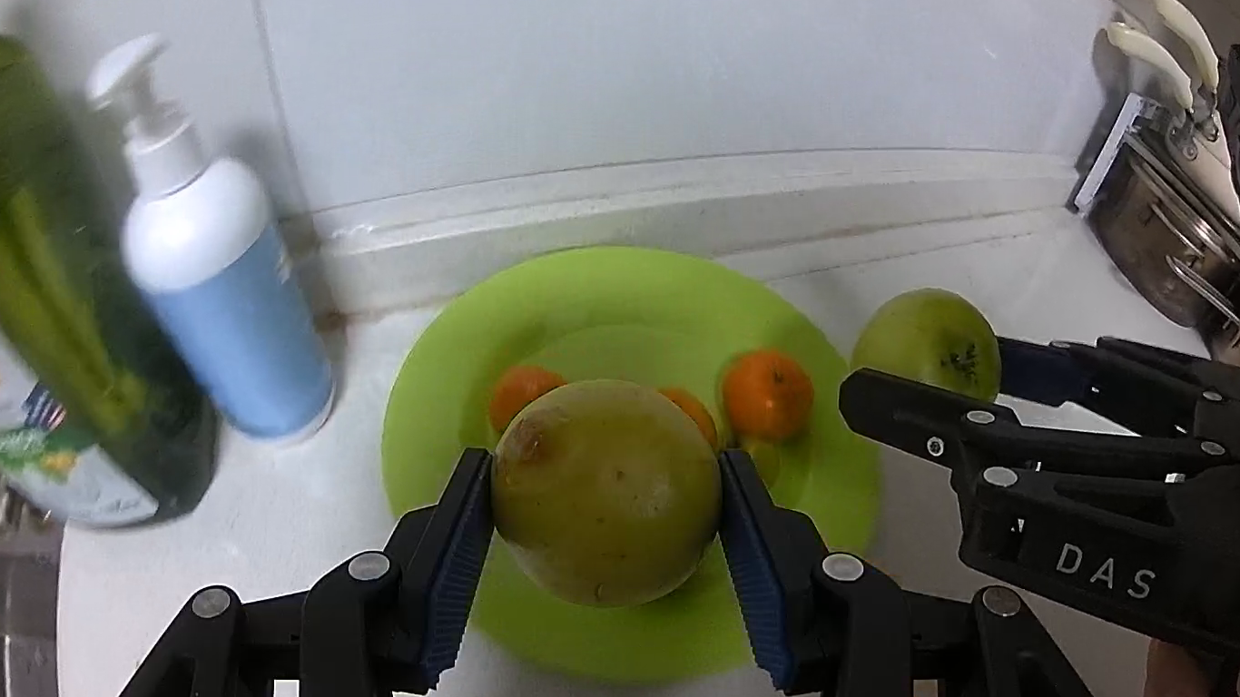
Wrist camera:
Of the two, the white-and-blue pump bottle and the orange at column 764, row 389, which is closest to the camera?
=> Of the white-and-blue pump bottle and the orange at column 764, row 389, the lower depth value goes to the white-and-blue pump bottle.
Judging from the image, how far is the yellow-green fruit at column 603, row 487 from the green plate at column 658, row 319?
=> The Euclidean distance from the yellow-green fruit at column 603, row 487 to the green plate at column 658, row 319 measures 20.2 cm.
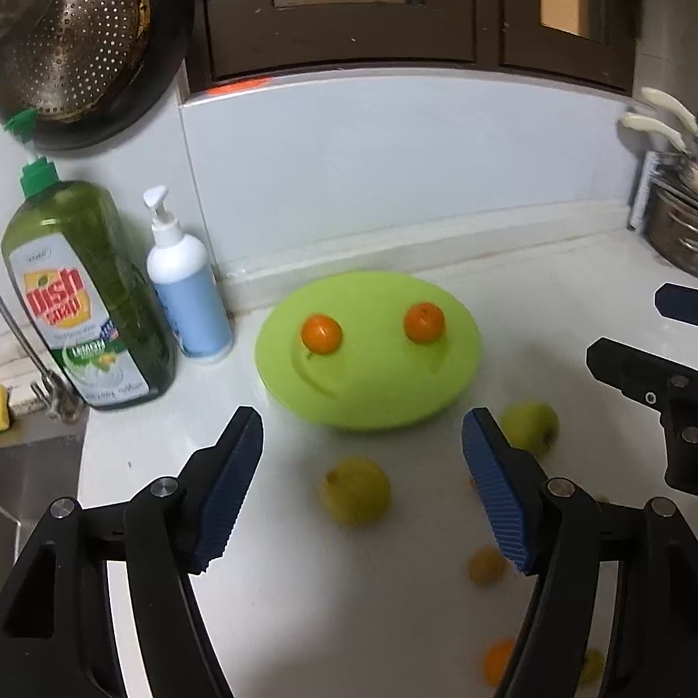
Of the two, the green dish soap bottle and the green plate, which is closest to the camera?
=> Of the green dish soap bottle and the green plate, the lower depth value goes to the green dish soap bottle.
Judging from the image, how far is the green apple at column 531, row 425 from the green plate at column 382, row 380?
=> The Euclidean distance from the green apple at column 531, row 425 to the green plate at column 382, row 380 measures 14.5 cm.
